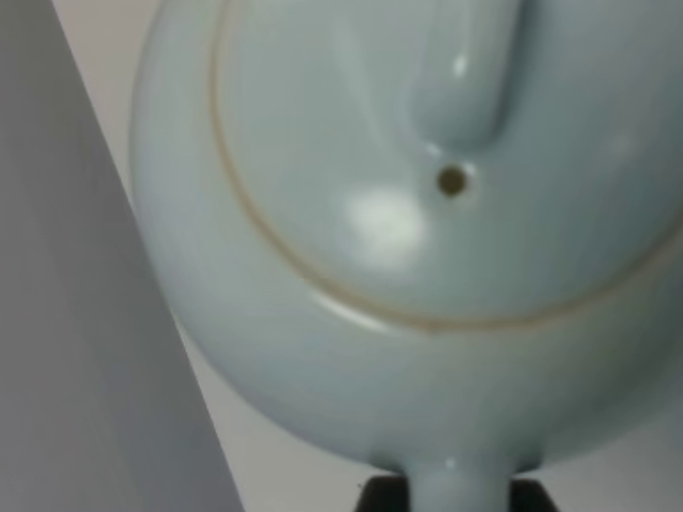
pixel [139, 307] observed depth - 58.6 cm.
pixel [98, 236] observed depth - 58.3 cm.
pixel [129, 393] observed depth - 56.4 cm.
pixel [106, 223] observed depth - 58.8 cm.
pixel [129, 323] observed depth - 57.7 cm.
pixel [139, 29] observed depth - 42.2 cm.
